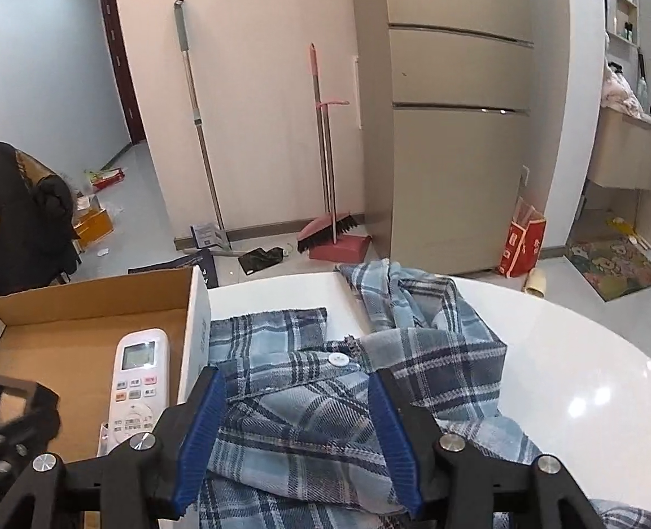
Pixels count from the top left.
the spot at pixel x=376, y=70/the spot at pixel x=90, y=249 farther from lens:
The spot at pixel x=90, y=249.
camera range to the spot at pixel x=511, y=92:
93.1 cm.
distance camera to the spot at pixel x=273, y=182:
153.6 cm.
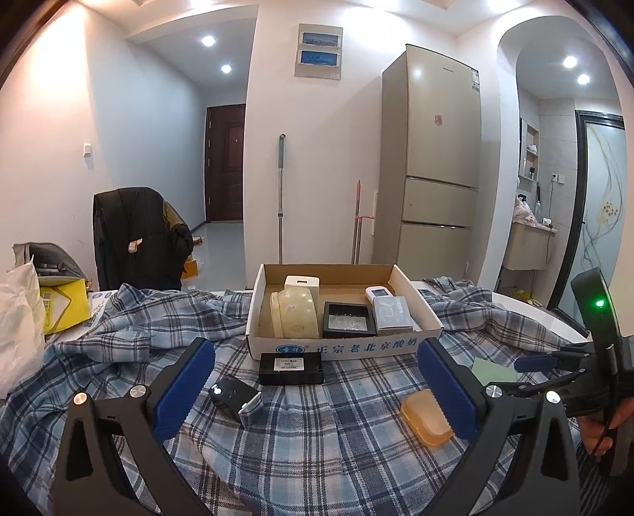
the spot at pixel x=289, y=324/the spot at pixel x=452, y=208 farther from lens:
The spot at pixel x=452, y=208.
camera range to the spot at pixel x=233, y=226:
390.0 cm.
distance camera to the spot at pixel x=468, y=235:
130.6 cm.
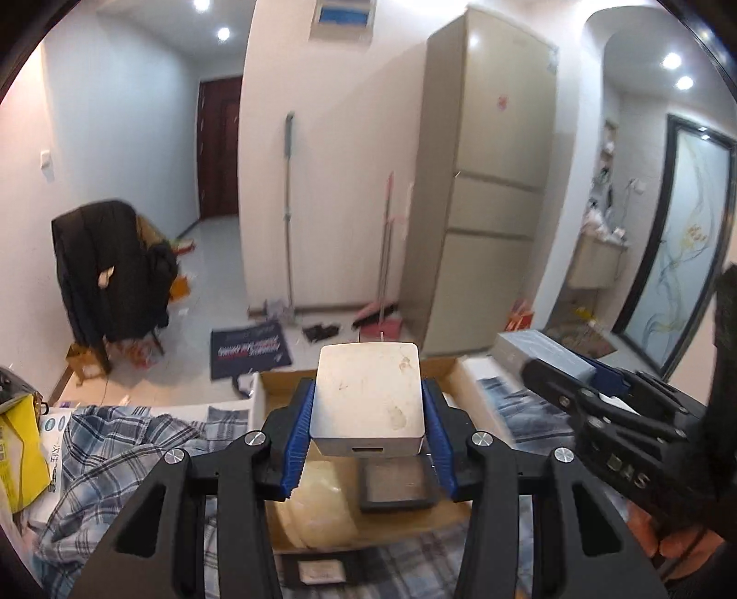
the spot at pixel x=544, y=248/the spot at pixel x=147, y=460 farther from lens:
The spot at pixel x=544, y=248.
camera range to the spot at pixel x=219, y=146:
302.2 cm.
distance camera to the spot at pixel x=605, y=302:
193.1 cm.
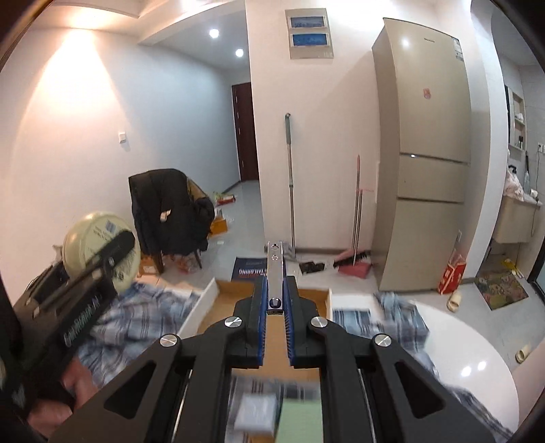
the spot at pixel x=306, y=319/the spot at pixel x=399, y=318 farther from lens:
The spot at pixel x=399, y=318.
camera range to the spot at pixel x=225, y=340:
6.4 cm.
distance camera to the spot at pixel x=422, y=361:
20.0 cm.
